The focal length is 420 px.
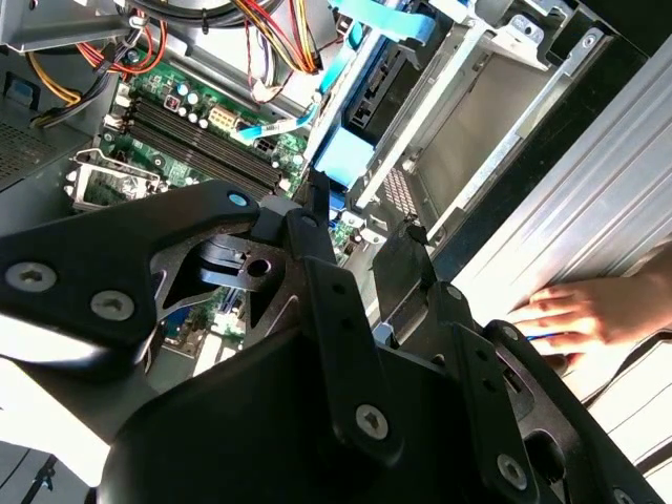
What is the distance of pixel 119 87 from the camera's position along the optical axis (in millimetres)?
326

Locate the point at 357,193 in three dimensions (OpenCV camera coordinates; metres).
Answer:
(0.013, -0.031, 0.232)

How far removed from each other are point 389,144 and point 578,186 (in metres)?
0.263

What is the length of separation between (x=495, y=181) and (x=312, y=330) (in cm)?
15.7

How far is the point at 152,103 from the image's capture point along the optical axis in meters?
0.331

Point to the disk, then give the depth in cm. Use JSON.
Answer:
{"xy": [378, 95], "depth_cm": 20.2}

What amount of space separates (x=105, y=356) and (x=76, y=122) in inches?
14.54

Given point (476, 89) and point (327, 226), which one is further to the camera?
point (476, 89)

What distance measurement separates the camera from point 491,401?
0.268ft

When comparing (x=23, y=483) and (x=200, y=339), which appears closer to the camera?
(x=200, y=339)

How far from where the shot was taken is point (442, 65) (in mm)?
197

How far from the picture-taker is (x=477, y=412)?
7.7 centimetres

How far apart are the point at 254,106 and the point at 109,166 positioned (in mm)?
133

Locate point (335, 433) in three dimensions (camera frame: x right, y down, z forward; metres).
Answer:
(0.000, 0.027, 0.060)

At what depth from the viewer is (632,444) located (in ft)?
1.730

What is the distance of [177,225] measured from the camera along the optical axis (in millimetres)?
88

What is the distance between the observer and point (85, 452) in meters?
0.061

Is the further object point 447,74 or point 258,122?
point 258,122
